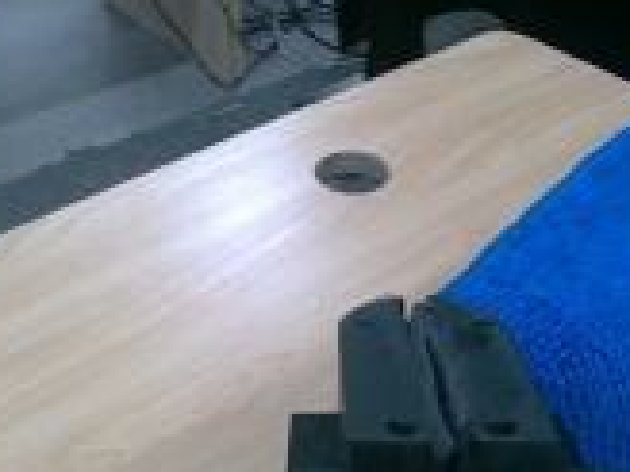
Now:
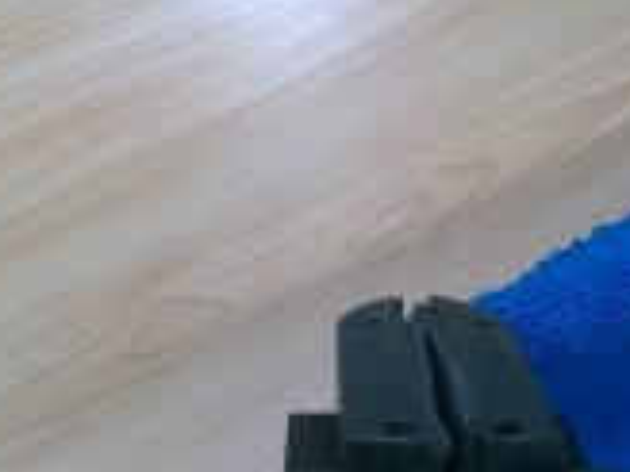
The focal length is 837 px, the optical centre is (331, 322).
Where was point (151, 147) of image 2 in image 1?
[75, 365]
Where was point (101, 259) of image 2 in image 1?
[43, 433]
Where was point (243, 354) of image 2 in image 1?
out of view
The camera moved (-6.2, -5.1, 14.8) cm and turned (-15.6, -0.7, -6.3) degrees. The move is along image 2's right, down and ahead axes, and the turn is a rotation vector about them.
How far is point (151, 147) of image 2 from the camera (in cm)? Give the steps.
Same point in image 1: (75, 365)
Lens distortion: small
With the camera's turn undone = (75, 365) rotated by (15.6, 0.7, 6.3) degrees = (89, 106)
Shift in x = 89 - 151 = -62 px
Pixels from centre = 89 - 331 = -242 px
Depth = (focal length · move right - pixels from centre · move ahead) / shift = (837 · (-6.2) - (-242) · 14.8) / (-62) = (-5189.4 - (-3581.6)) / (-62) = -1607.8 / (-62) = 25.9 cm
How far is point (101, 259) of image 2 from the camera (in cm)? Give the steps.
Same point in image 1: (43, 433)
Lens distortion: small
With the camera's turn undone = (43, 433) rotated by (15.6, 0.7, 6.3) degrees = (55, 172)
Shift in y = 172 - 259 = -87 px
Pixels from centre = 172 - 322 = -150 px
Depth = (focal length · move down - pixels from centre · move ahead) / shift = (837 · (-5.1) - (-150) · 14.8) / (-87) = (-4268.7 - (-2220)) / (-87) = -2048.7 / (-87) = 23.5 cm
